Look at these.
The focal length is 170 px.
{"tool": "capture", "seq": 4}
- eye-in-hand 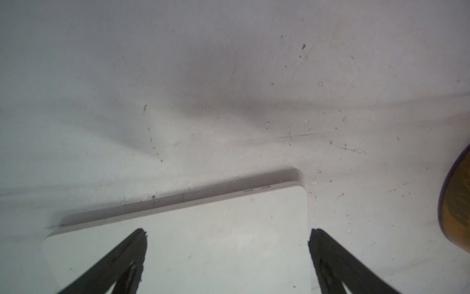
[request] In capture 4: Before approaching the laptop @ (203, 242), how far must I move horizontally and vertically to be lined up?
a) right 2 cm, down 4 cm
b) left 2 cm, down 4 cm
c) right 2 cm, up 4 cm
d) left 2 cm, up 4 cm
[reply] b
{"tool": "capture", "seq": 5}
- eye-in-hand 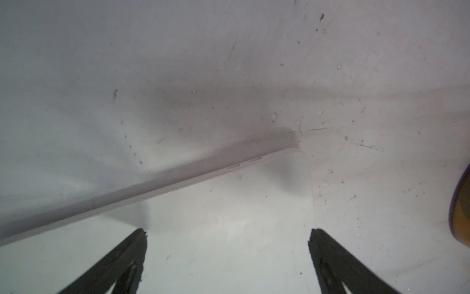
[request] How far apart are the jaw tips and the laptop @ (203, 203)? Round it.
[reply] 3 cm
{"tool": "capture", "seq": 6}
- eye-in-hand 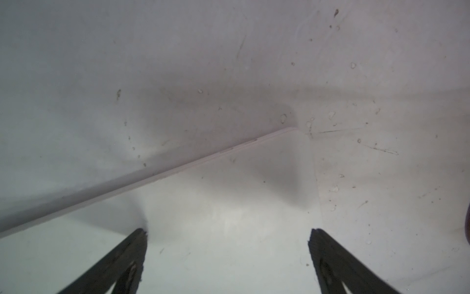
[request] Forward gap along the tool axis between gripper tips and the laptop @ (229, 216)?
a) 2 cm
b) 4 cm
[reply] a
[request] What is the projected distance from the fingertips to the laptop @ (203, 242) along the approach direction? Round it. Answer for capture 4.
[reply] 3 cm
